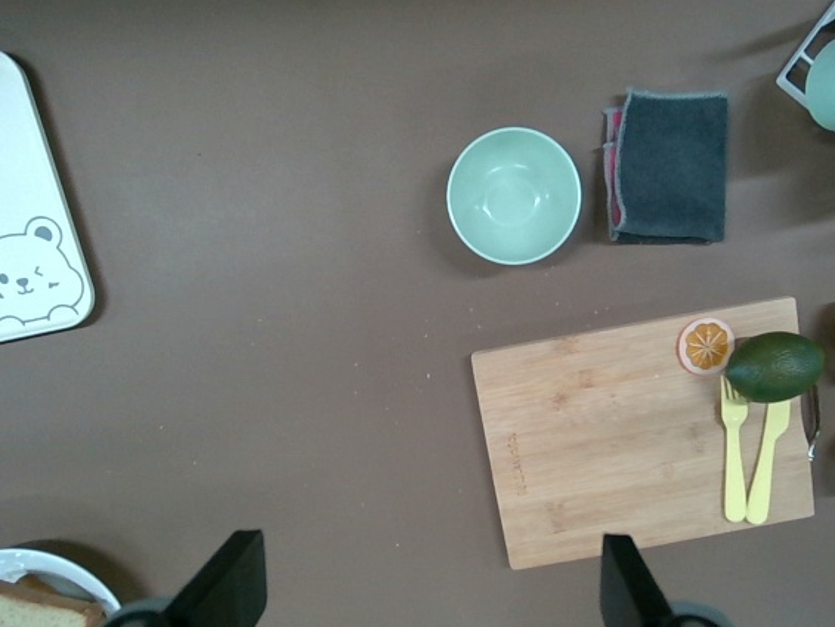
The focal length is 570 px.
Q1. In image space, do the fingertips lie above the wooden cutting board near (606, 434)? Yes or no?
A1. No

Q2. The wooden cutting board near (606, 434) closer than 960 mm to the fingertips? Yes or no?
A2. Yes

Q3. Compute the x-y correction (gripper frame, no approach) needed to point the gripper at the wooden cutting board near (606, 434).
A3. Right 147 mm / down 84 mm

